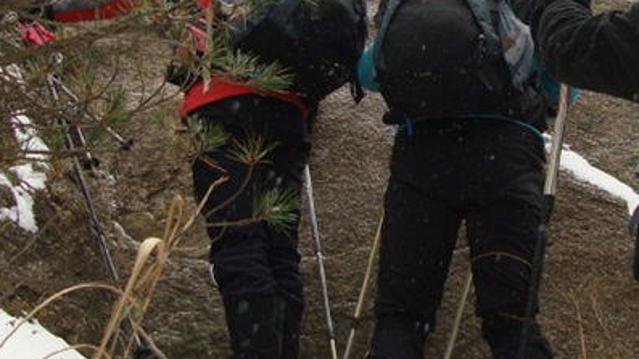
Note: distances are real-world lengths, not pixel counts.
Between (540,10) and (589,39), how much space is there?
0.97 feet

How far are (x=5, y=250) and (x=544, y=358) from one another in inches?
88.3

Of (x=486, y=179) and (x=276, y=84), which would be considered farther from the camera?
(x=486, y=179)

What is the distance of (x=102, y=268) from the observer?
192 inches

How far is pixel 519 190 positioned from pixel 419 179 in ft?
1.18

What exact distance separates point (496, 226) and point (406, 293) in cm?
40

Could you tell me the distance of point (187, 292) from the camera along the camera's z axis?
4.86 m

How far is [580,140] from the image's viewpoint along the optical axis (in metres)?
5.80

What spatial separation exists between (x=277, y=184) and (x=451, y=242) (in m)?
0.68

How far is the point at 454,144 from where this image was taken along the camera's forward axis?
3.70 m

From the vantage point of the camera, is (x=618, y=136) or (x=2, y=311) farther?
(x=618, y=136)

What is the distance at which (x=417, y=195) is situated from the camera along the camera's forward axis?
3.78m

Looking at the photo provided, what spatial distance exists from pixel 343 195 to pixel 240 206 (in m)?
1.42

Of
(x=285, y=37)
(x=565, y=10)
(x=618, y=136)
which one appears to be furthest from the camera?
(x=618, y=136)

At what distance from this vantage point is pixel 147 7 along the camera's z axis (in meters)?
2.46

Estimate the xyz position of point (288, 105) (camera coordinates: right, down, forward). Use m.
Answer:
(-0.11, -0.28, 3.95)

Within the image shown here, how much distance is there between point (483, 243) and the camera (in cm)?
370

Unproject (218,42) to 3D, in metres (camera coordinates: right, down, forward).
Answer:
(-0.25, -0.34, 2.65)

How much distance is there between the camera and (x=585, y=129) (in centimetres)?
588

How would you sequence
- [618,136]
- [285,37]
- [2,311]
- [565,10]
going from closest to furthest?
[565,10]
[285,37]
[2,311]
[618,136]

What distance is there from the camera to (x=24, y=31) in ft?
10.4

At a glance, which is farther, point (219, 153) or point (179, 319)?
point (179, 319)

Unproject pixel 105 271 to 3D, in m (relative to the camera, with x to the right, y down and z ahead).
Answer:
(-0.94, 0.40, 4.85)
